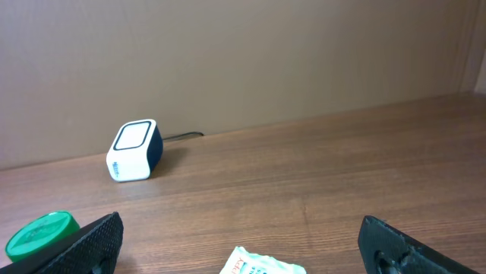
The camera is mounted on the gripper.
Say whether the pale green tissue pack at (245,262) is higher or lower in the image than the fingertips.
The pale green tissue pack at (245,262) is lower in the image.

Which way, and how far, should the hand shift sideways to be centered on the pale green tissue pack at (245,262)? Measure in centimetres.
Should be 0.4 centimeters right.

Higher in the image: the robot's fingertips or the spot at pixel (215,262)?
In the image, the robot's fingertips appear higher than the spot at pixel (215,262).

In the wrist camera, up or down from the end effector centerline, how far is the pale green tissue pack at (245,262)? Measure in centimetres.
Jog 15.4 centimeters down.

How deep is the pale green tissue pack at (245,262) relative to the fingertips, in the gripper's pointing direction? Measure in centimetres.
10.5 centimeters ahead.

